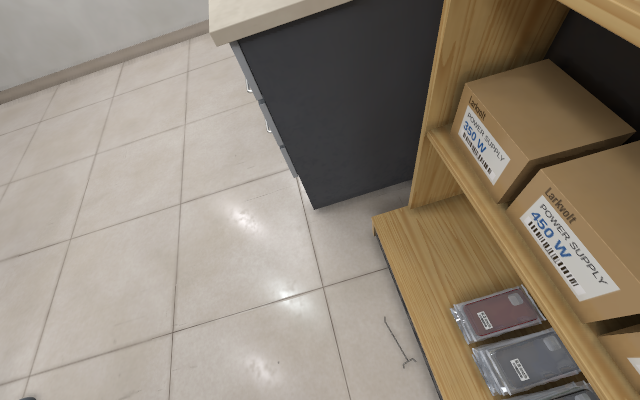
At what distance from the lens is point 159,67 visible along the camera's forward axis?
82.78 inches

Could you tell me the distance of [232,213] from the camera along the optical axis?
49.06 inches

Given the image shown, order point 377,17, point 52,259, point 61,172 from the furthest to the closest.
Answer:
point 61,172 > point 52,259 > point 377,17

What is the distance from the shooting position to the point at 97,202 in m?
1.460

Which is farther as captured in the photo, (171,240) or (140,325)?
(171,240)

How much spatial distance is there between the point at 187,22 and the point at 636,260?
2.779 m

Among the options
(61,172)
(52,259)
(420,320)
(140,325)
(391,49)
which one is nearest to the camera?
(391,49)

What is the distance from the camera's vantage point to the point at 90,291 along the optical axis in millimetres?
1180

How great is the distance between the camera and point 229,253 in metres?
1.142

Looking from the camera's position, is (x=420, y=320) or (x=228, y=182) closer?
(x=420, y=320)

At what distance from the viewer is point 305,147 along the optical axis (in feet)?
2.770

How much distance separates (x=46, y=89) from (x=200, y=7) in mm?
1530

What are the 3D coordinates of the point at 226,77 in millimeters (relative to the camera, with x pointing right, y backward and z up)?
(-645, -1844, 845)

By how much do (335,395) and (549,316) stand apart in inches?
26.30

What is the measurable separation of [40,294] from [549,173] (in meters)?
1.870

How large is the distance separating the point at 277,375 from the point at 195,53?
89.81 inches

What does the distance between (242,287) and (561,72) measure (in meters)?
1.090

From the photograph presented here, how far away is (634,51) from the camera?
1.253ft

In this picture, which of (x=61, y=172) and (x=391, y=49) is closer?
(x=391, y=49)

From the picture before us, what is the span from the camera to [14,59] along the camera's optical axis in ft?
6.851

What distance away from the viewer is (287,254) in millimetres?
1088

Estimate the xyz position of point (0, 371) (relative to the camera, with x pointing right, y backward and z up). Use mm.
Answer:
(-1280, -1071, -687)

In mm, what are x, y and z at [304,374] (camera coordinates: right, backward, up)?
(-50, -864, -564)
